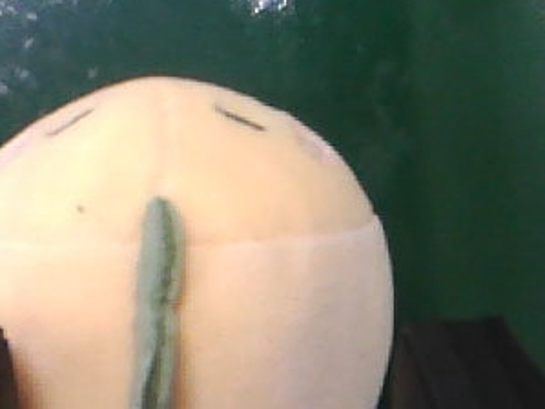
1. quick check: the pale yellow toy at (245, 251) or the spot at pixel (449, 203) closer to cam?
pale yellow toy at (245, 251)
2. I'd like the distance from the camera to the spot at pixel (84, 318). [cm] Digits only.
12
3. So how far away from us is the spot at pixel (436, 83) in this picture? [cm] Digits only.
20
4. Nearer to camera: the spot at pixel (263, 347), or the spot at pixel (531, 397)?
spot at pixel (531, 397)
